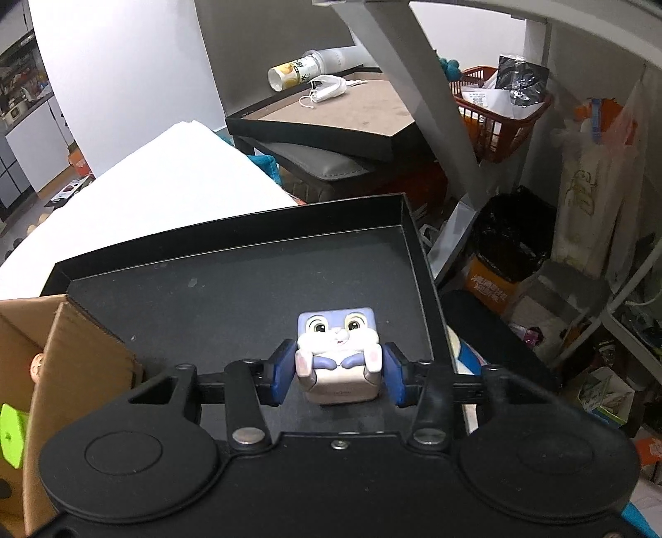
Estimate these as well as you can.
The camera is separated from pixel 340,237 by 0.244 metres.
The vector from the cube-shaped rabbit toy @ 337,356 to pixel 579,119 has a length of 0.442 metres.
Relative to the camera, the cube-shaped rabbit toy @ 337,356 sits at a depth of 0.131 metres.
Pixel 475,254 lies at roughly 0.520 metres from the camera.
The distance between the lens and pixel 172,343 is 0.204 metres.
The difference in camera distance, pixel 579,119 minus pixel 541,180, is -0.210 metres.
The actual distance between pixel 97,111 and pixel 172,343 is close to 1.374 metres.
